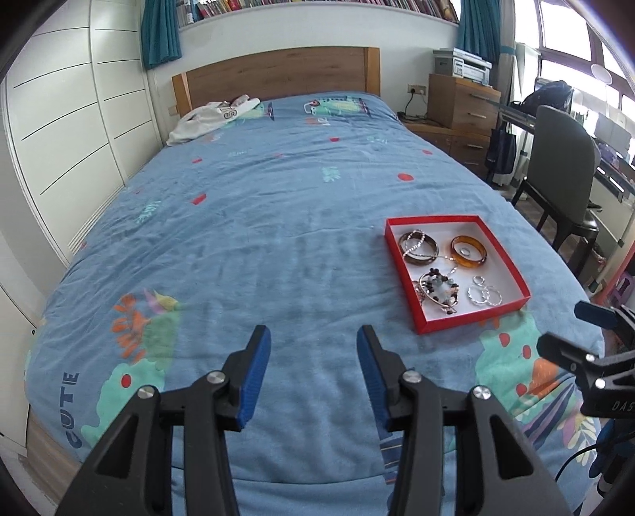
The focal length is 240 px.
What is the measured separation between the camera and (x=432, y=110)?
60.19 inches

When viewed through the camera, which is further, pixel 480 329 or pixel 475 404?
pixel 480 329

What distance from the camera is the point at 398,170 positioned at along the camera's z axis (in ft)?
2.06

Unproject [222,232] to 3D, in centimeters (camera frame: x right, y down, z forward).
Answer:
(-18.4, -6.9, 45.7)

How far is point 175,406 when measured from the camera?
0.06m

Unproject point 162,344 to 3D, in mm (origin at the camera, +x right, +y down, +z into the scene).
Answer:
(-228, 115, 300)

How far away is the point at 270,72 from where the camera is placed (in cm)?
132.5

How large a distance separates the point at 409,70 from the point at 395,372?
2.20 metres

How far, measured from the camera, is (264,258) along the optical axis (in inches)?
15.85

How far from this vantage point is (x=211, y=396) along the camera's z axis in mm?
67

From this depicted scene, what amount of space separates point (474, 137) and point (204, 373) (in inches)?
83.64

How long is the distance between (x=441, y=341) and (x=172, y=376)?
0.36 m

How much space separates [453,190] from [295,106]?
112.5 centimetres

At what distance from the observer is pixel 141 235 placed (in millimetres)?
486

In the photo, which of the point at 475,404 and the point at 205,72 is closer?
the point at 475,404

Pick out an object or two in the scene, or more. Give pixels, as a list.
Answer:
- grey chair [564, 167]

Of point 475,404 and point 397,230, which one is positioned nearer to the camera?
point 475,404

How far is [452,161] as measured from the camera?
0.73 m
